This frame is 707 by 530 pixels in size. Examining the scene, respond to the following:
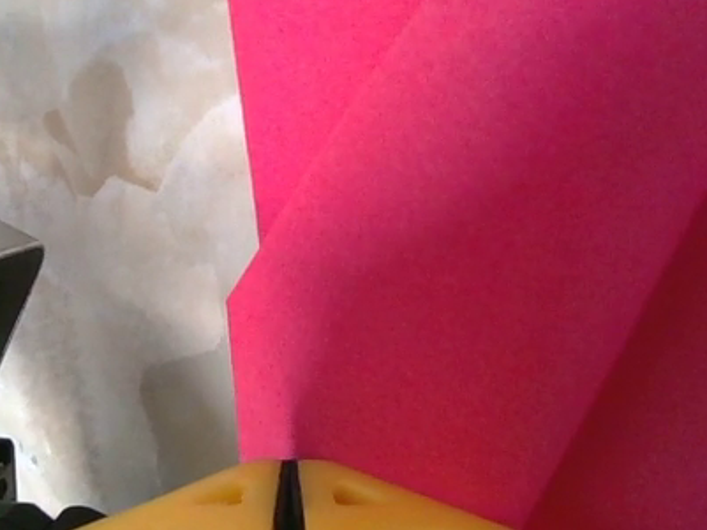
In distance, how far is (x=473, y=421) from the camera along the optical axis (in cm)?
8.5

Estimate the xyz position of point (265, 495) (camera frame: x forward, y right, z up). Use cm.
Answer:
(7.8, -1.0, -2.6)

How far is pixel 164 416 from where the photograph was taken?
14.9cm

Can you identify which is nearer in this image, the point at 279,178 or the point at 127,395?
the point at 279,178

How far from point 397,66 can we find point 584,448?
4.7cm

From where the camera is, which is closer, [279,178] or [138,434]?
[279,178]

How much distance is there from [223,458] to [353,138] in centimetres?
8.0

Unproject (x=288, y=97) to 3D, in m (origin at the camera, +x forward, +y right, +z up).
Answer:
(0.093, -0.009, 0.023)

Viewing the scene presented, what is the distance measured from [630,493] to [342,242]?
0.140 feet

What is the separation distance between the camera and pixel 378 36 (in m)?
0.081

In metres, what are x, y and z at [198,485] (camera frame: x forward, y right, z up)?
(0.081, -0.018, -0.026)

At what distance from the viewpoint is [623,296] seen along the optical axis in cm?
7.2

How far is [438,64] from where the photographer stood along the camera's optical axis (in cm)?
7.5

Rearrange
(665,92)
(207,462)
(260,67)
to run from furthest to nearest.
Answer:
(207,462) > (260,67) > (665,92)

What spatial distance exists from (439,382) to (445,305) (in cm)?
1.0

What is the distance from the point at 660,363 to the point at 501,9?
0.127ft

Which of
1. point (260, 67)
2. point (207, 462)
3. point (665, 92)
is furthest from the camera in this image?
point (207, 462)

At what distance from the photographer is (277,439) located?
104 millimetres

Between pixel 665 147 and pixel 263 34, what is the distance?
53 millimetres

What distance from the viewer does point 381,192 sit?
8.4cm

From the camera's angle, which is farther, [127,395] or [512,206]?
[127,395]

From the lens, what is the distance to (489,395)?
0.273ft

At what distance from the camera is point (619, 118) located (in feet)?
0.220
